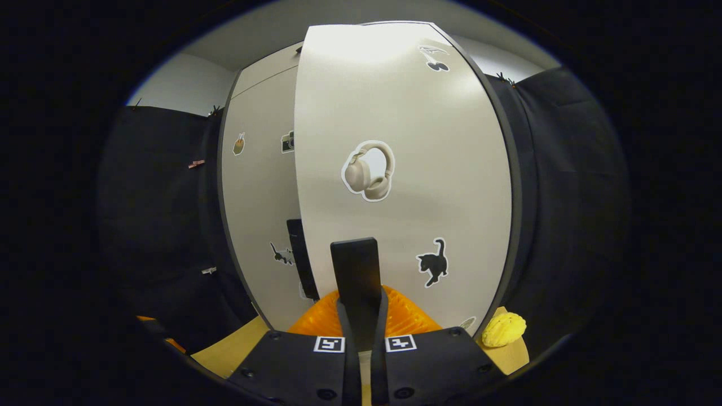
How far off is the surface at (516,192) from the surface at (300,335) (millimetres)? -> A string stretched from the surface at (300,335) to the surface at (516,192) would measure 211 millimetres.
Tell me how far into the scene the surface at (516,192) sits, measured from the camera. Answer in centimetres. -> The range from the camera to the surface at (516,192) is 12.8 centimetres.
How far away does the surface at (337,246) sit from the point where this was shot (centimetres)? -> The z-distance from the camera to the surface at (337,246) is 11.3 centimetres.
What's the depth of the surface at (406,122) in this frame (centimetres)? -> The estimated depth of the surface at (406,122) from the camera is 12.3 centimetres.
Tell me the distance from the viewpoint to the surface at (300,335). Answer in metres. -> The surface at (300,335) is at a depth of 0.062 metres.
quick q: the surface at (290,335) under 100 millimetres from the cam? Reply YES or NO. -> YES.
